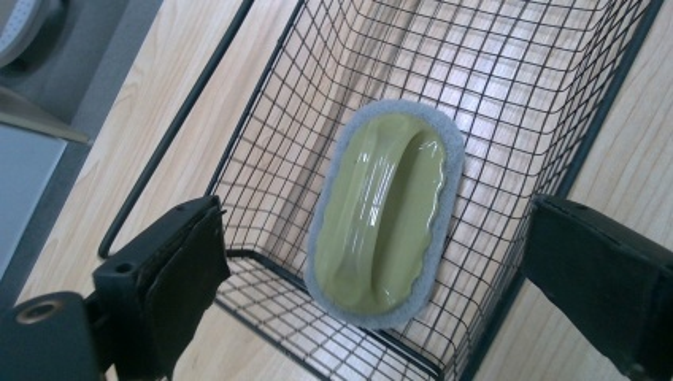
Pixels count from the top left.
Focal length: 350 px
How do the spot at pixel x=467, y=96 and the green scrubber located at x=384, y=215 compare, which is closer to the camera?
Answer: The green scrubber located at x=384, y=215
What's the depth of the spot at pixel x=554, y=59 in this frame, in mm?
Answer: 204 millimeters
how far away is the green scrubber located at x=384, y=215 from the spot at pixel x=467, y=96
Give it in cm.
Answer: 10.0 centimeters
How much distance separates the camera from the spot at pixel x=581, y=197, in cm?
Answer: 19.1 centimeters
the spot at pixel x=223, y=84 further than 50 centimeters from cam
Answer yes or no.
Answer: No
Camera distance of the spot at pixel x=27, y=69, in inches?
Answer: 56.6 inches
